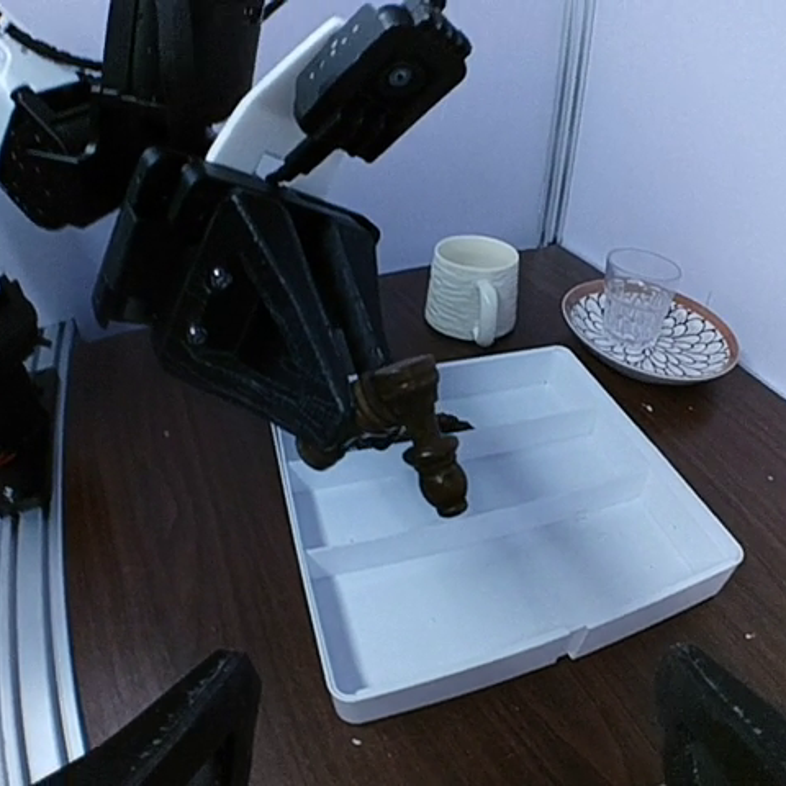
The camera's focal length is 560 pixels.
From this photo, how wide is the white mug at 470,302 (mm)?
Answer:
Around 93 millimetres, I'd say.
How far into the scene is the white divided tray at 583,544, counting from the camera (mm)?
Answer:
It's about 380 millimetres away.
